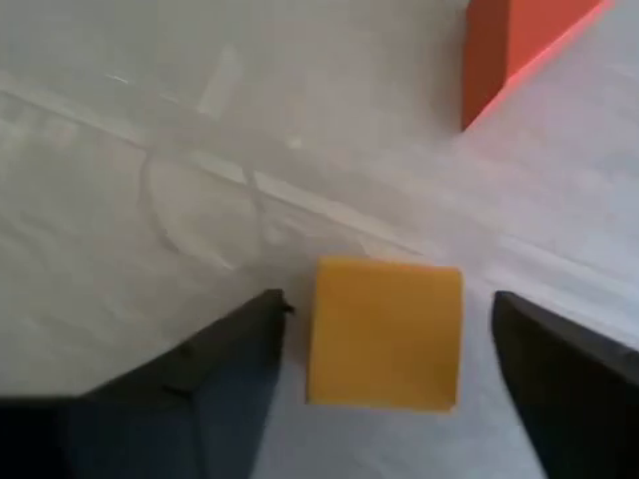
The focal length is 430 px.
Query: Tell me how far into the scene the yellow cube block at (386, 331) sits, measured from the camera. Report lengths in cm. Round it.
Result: 9 centimetres
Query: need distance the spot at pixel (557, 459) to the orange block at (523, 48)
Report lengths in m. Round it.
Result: 0.09 metres
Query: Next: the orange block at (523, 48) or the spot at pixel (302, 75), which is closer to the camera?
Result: the orange block at (523, 48)
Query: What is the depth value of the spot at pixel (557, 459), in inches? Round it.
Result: 3 inches
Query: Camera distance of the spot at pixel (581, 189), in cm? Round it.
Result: 13 centimetres
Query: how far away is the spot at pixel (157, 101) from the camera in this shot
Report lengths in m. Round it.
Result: 0.13 metres
